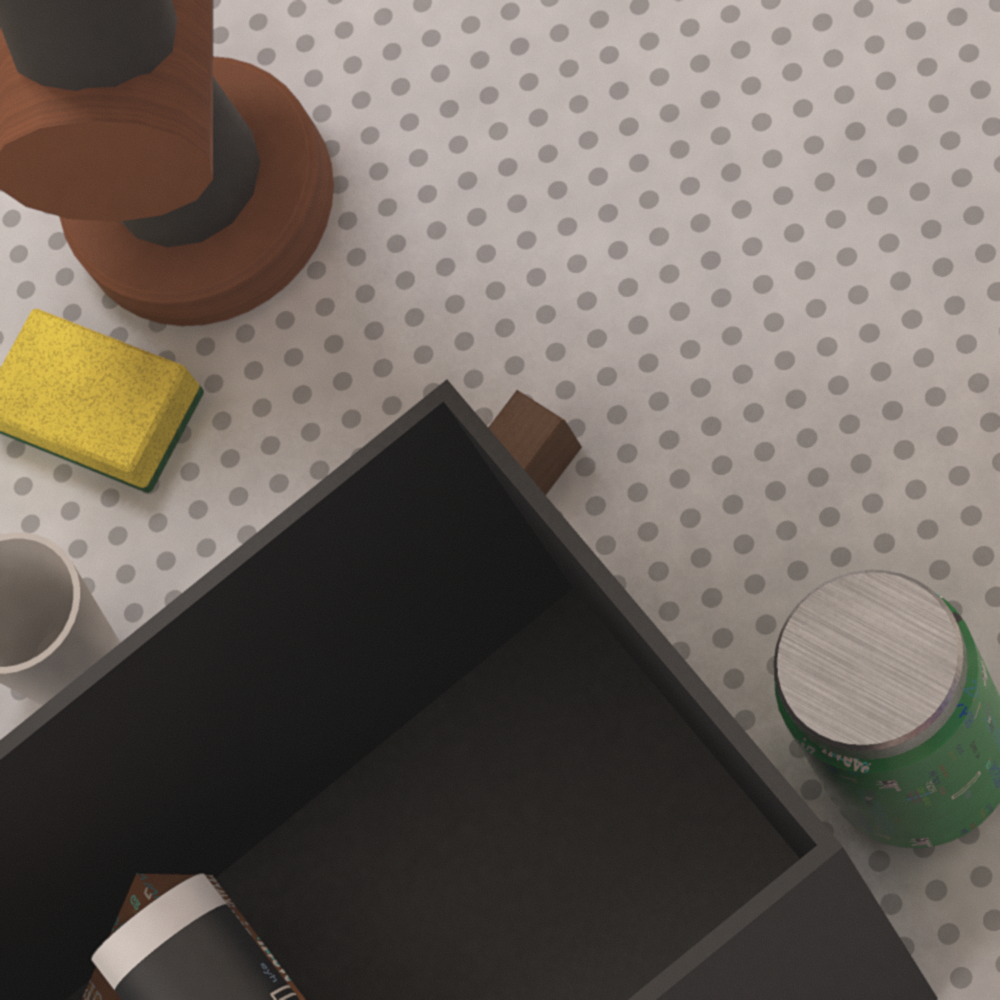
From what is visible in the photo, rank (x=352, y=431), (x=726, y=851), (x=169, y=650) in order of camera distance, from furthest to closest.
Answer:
(x=352, y=431) > (x=726, y=851) > (x=169, y=650)

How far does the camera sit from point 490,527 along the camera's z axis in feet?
5.907

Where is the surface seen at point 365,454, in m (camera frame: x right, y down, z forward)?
(-0.054, -0.018, 1.697)

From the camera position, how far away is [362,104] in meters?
2.015

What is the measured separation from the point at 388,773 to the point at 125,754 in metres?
0.169

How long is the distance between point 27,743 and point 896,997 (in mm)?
373

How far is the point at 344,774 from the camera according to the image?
1.887 m

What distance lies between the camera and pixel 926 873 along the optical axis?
5.917 feet

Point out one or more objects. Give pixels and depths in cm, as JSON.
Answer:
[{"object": "sponge", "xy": [94, 400], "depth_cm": 195.9}, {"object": "jar", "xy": [891, 707], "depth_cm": 169.5}]

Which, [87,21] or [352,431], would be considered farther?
[352,431]

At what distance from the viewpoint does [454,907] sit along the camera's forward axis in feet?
6.069

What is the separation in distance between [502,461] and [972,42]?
1.287 feet

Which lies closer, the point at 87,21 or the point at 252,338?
the point at 87,21

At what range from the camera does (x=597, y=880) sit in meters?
1.837

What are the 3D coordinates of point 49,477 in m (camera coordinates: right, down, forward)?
(-0.211, -0.011, 1.984)

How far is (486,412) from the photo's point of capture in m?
1.938

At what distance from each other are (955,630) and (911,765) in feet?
0.189

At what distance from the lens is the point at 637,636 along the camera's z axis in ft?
5.475
